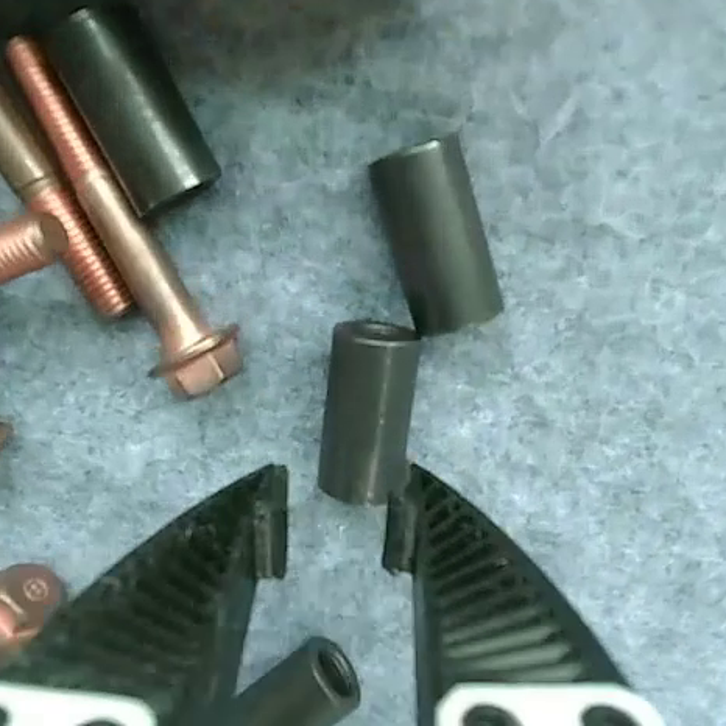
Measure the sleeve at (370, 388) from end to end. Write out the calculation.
Real size ≈ 3.6 cm
Opposite edges: (359, 504), (378, 321)
Apparent size = √((378 − 359)² + (504 − 321)²) = 184 px
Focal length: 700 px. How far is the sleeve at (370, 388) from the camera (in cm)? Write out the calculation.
Distance from the camera = focal length × real size / apparent size = 700 × 3.6 / 184 = 13.7 cm
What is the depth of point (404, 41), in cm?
13.3
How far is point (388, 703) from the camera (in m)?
0.168
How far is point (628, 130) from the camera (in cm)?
13.5
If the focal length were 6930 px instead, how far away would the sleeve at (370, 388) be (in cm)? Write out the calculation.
Distance from the camera = focal length × real size / apparent size = 6930 × 3.6 / 184 = 135.6 cm
